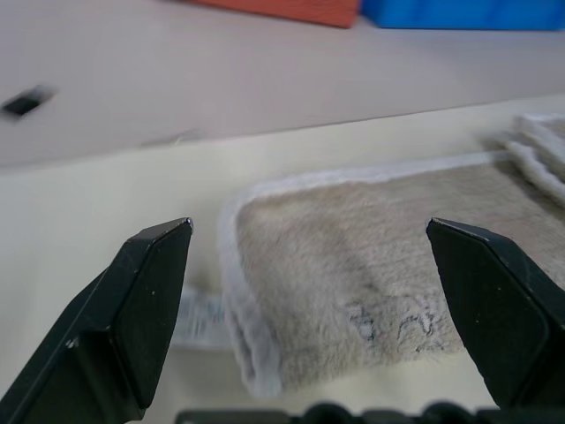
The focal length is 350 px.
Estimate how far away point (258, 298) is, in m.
0.14
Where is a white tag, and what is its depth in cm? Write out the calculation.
Position in the image: (199, 317)
Opposite edges: (200, 348), (205, 292)
Span in the image = √((205 - 200)² + (348 - 292)²) = 56 px
Actual span ≈ 2.2 cm
Distance = focal length · actual span / span in the image = 350 · 2.2 / 56 = 13.8 cm
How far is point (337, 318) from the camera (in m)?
0.14
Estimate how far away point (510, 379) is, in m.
0.07
